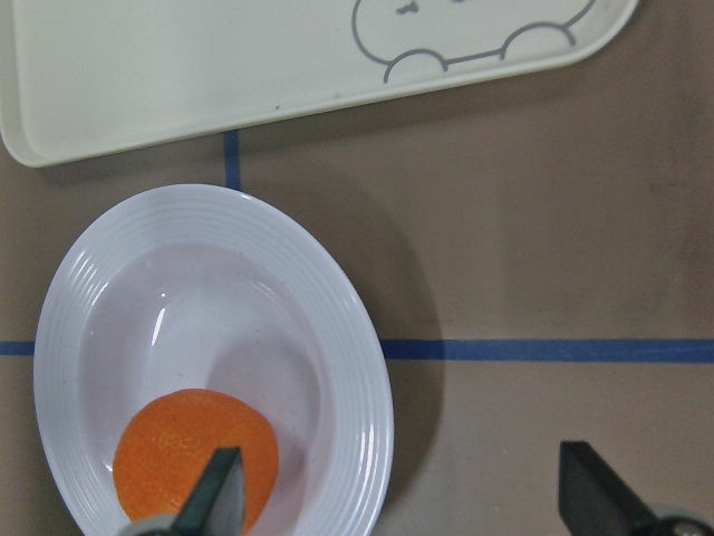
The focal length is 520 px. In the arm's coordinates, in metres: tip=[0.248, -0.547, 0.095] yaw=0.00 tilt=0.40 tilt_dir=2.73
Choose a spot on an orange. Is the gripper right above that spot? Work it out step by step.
Orange: at (170, 440)
Going straight down, the gripper lands at: (456, 395)
Error right in the image ≈ -0.117 m
Error up in the image ≈ -0.014 m
Image right, in the arm's axes = (cos(yaw), sin(yaw)) = (cos(0.00), sin(0.00)) = (1.000, 0.000)
Image up, in the arm's axes = (-sin(yaw), cos(yaw)) = (0.000, 1.000)
Move = error right * image right + error up * image up = -0.117 * (1.000, 0.000) + (-0.014) * (0.000, 1.000) = (-0.117, -0.014) m
New position = tip + move = (0.248, -0.547) + (-0.117, -0.014) = (0.131, -0.561) m
Length of the move = sqrt((-0.117)^2 + (-0.014)^2) = 0.118 m
Lined up (within 0.02 m)? 0.118 >= 0.02, so no
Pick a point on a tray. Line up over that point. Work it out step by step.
Tray: at (103, 77)
Going straight down, the gripper lands at: (456, 395)
Error right in the image ≈ -0.210 m
Error up in the image ≈ 0.186 m
Image right, in the arm's axes = (cos(yaw), sin(yaw)) = (cos(0.00), sin(0.00)) = (1.000, 0.000)
Image up, in the arm's axes = (-sin(yaw), cos(yaw)) = (0.000, 1.000)
Move = error right * image right + error up * image up = -0.210 * (1.000, 0.000) + 0.186 * (0.000, 1.000) = (-0.210, 0.186) m
New position = tip + move = (0.248, -0.547) + (-0.210, 0.186) = (0.038, -0.361) m
Length of the move = sqrt((-0.210)^2 + 0.186^2) = 0.281 m
Lined up to begin with (within 0.02 m)? 0.281 >= 0.02, so no
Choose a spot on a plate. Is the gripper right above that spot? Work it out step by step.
Plate: at (194, 285)
Going straight down, the gripper lands at: (456, 395)
Error right in the image ≈ -0.139 m
Error up in the image ≈ 0.056 m
Image right, in the arm's axes = (cos(yaw), sin(yaw)) = (cos(0.00), sin(0.00)) = (1.000, 0.000)
Image up, in the arm's axes = (-sin(yaw), cos(yaw)) = (0.000, 1.000)
Move = error right * image right + error up * image up = -0.139 * (1.000, 0.000) + 0.056 * (0.000, 1.000) = (-0.139, 0.056) m
New position = tip + move = (0.248, -0.547) + (-0.139, 0.056) = (0.109, -0.491) m
Length of the move = sqrt((-0.139)^2 + 0.056^2) = 0.150 m
Lined up (within 0.02 m)? 0.150 >= 0.02, so no
